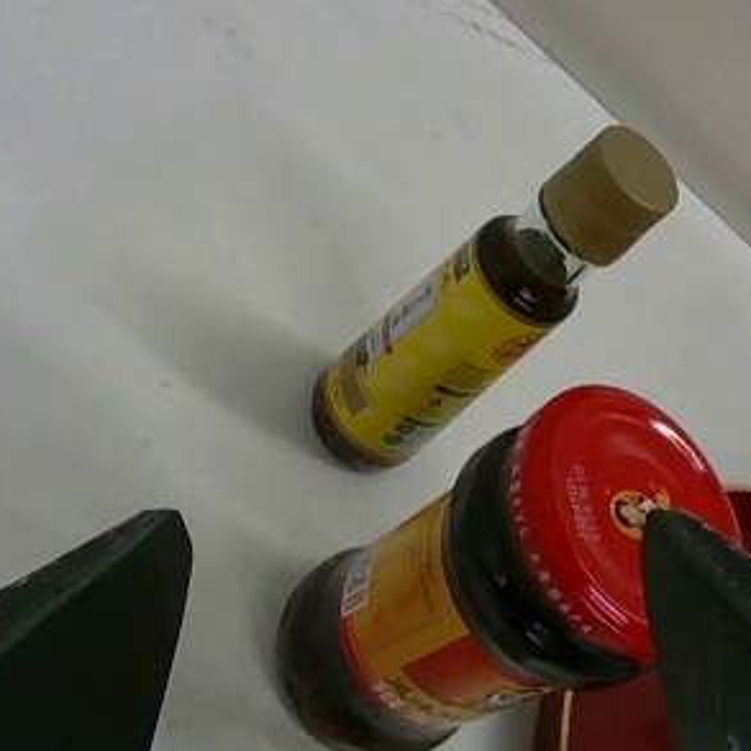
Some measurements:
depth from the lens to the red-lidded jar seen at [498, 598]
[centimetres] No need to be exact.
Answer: Estimated at 22 cm.
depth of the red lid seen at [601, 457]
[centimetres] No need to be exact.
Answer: Estimated at 23 cm.
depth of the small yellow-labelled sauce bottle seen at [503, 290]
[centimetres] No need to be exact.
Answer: Estimated at 28 cm.
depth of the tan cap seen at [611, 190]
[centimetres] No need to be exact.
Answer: Estimated at 25 cm.
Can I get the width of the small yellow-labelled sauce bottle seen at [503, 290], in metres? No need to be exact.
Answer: Best guess: 0.04 m.
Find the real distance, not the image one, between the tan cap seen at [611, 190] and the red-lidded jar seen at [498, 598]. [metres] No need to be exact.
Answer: approx 0.11 m
